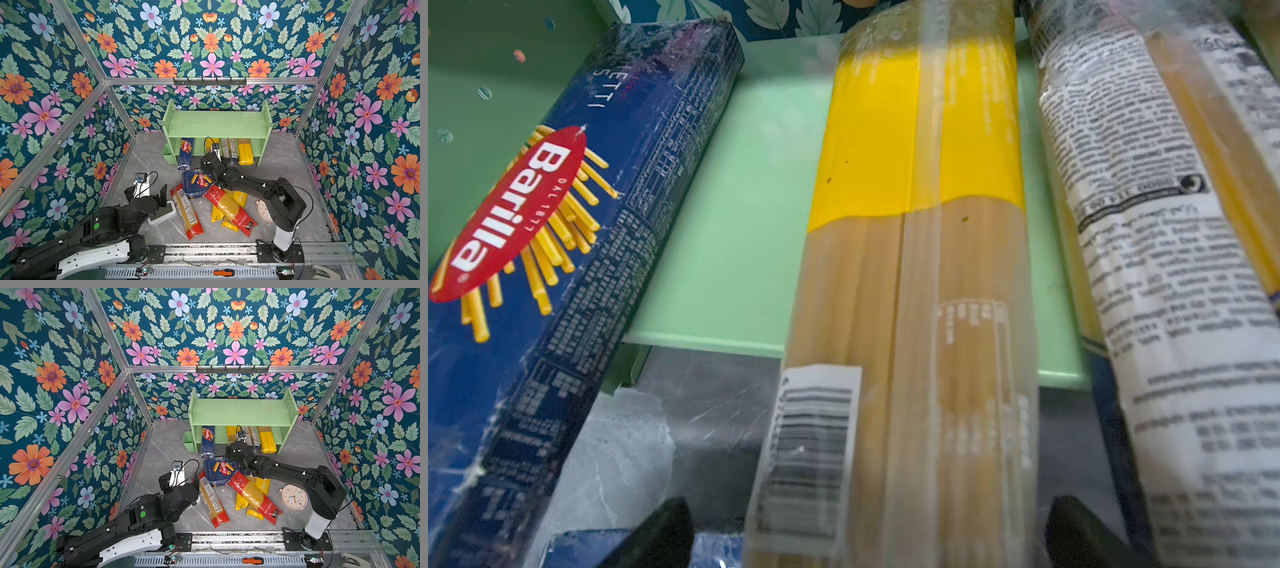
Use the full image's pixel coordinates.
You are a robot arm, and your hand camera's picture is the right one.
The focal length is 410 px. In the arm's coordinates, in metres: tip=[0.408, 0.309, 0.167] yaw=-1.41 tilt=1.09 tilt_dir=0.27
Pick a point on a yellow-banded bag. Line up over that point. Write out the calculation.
Yellow-banded bag: at (907, 311)
Spot straight below the gripper: (860, 515)
Offset right in the picture: about 0.015 m
Offset up in the picture: about 0.043 m
Picture right, in the arm's axes = (cos(yaw), sin(yaw)) = (cos(-1.41), sin(-1.41)) = (0.160, -0.987)
Picture up, in the arm's axes = (-sin(yaw), cos(yaw)) = (0.987, 0.160)
Move = offset right * picture right + offset up * picture up = 0.015 * (0.160, -0.987) + 0.043 * (0.987, 0.160) = (0.045, -0.008) m
Goal = tip + move = (0.408, 0.309) + (0.045, -0.008) = (0.453, 0.301) m
Length of the move = sqrt(0.045^2 + (-0.008)^2) = 0.046 m
Lined up already (within 0.02 m)? 0.046 >= 0.02, so no
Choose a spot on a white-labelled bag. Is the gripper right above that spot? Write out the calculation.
White-labelled bag: at (1190, 311)
Spot straight below the gripper: (860, 515)
Offset right in the picture: about 0.083 m
Offset up in the picture: about 0.038 m
Picture right, in the arm's axes = (cos(yaw), sin(yaw)) = (cos(-1.41), sin(-1.41)) = (0.160, -0.987)
Picture up, in the arm's axes = (-sin(yaw), cos(yaw)) = (0.987, 0.160)
Move = offset right * picture right + offset up * picture up = 0.083 * (0.160, -0.987) + 0.038 * (0.987, 0.160) = (0.051, -0.076) m
Goal = tip + move = (0.408, 0.309) + (0.051, -0.076) = (0.459, 0.233) m
Length of the move = sqrt(0.051^2 + (-0.076)^2) = 0.092 m
Lined up (within 0.02 m)? 0.092 >= 0.02, so no
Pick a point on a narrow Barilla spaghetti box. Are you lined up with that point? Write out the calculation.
Narrow Barilla spaghetti box: at (511, 285)
Spot straight below the gripper: (860, 515)
Offset right in the picture: about -0.114 m
Offset up in the picture: about 0.064 m
Picture right, in the arm's axes = (cos(yaw), sin(yaw)) = (cos(-1.41), sin(-1.41)) = (0.160, -0.987)
Picture up, in the arm's axes = (-sin(yaw), cos(yaw)) = (0.987, 0.160)
Move = offset right * picture right + offset up * picture up = -0.114 * (0.160, -0.987) + 0.064 * (0.987, 0.160) = (0.045, 0.123) m
Goal = tip + move = (0.408, 0.309) + (0.045, 0.123) = (0.453, 0.432) m
Length of the move = sqrt(0.045^2 + 0.123^2) = 0.131 m
Lined up (within 0.02 m)? 0.131 >= 0.02, so no
